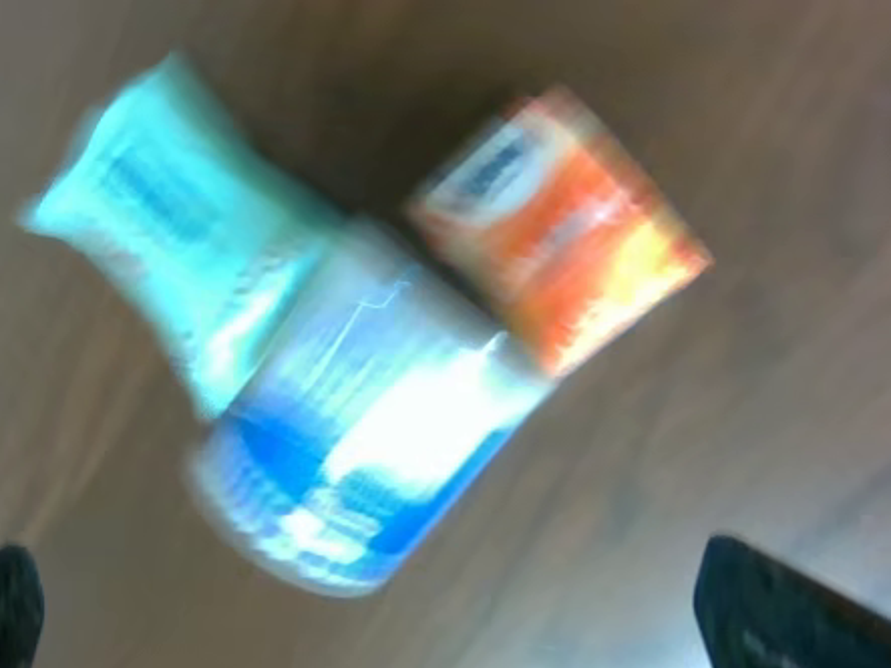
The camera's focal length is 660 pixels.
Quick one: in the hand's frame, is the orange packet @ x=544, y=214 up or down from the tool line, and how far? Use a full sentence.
The up/down offset of the orange packet @ x=544, y=214 from the tool axis, in gripper coordinates, is 2.9 centimeters up.

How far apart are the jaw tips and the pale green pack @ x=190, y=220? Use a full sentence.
The gap between the jaw tips and the pale green pack @ x=190, y=220 is about 18.9 centimeters.

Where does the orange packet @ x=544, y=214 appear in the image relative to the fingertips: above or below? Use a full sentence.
In the image, the orange packet @ x=544, y=214 is above the fingertips.

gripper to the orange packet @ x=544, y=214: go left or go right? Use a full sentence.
For alignment with the orange packet @ x=544, y=214, the direction of travel is right.

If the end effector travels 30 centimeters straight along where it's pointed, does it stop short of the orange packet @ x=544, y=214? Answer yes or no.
No

